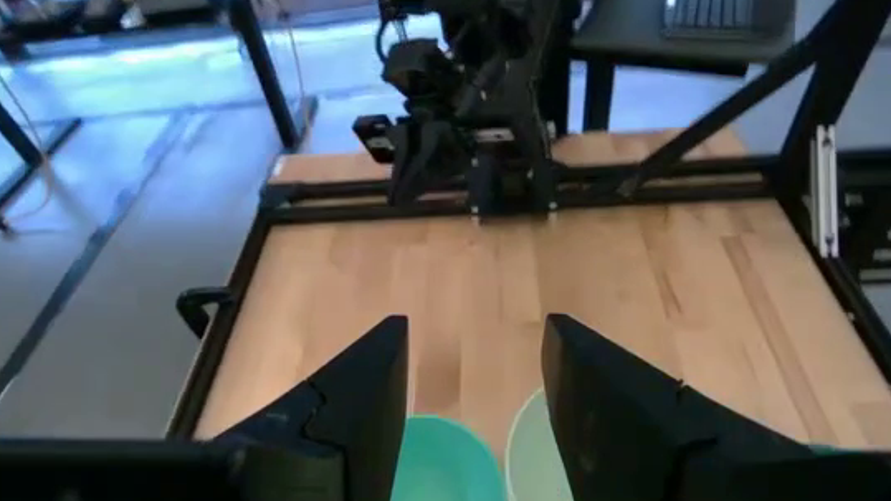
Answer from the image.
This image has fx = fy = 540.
The teal bowl located at (x=448, y=490) is located 41.8 cm from the end effector's fingertips.
